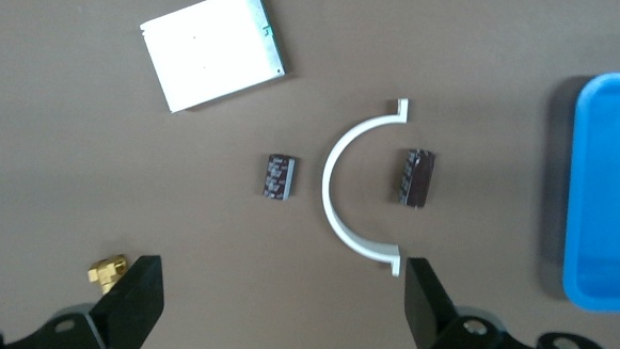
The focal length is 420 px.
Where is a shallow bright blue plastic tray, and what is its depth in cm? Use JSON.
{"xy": [606, 244], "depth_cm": 47.6}
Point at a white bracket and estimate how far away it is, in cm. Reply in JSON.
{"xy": [381, 252], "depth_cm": 47.1}
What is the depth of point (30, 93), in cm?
48.8
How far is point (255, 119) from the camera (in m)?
0.48
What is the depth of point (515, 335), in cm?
49.6
